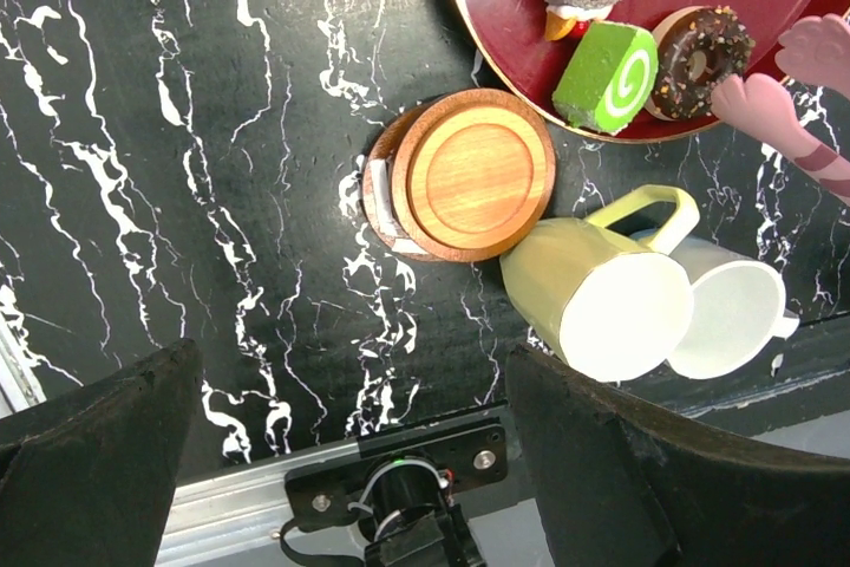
Q1. Scanning upward from the bottom edge of the image, which of the pale yellow mug or the green swirl roll do you hit last?
[A] the green swirl roll
[B] the pale yellow mug
A1. A

Q2. In a horizontally flipped print of this photo, which half, right or left, should you tell a friend to check for the green swirl roll?
[A] right
[B] left
A2. B

Q3. Is the green swirl roll neither left of the centre nor in the exact middle of the photo?
[A] no
[B] yes
A3. B

